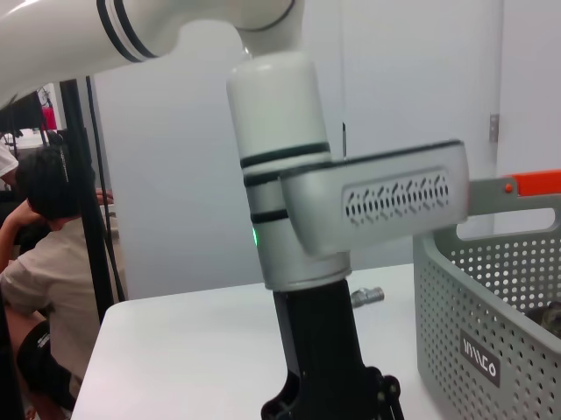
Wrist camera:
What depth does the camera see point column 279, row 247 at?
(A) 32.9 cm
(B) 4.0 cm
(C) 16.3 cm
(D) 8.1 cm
(A) 32.9 cm
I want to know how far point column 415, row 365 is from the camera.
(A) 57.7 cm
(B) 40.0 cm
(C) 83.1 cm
(A) 57.7 cm
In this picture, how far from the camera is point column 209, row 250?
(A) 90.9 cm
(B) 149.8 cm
(A) 90.9 cm
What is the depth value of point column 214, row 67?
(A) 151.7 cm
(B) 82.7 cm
(B) 82.7 cm
